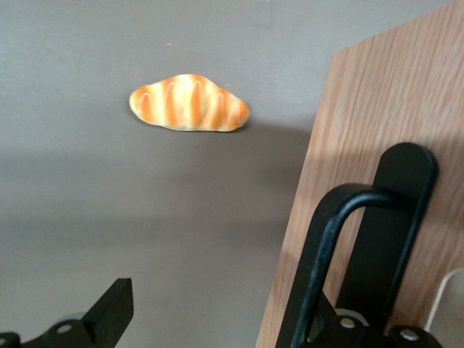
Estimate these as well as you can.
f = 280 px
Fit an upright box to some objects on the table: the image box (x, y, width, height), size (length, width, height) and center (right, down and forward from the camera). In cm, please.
1. toy bread: [129, 74, 120, 58], [13.0, 5.9, 3.8], [-4.7, -8.1, 32.4] cm

